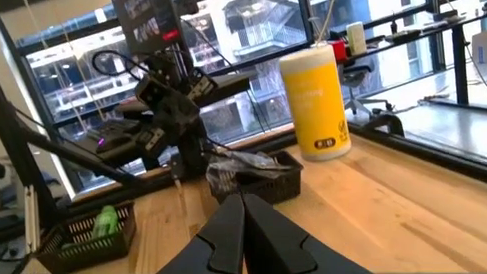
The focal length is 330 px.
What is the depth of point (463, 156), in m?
0.476
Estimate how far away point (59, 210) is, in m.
0.756
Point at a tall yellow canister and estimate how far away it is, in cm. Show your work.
Pixel: (307, 66)
Endpoints: (304, 50), (330, 158)
Apparent size = √((330 - 304)² + (158 - 50)²) = 111 px
Real size ≈ 21.6 cm
Depth = focal length × real size / apparent size = 330 × 21.6 / 111 = 64.2 cm
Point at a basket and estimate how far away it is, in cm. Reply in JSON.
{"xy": [92, 251], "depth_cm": 51.5}
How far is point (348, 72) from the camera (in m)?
3.285
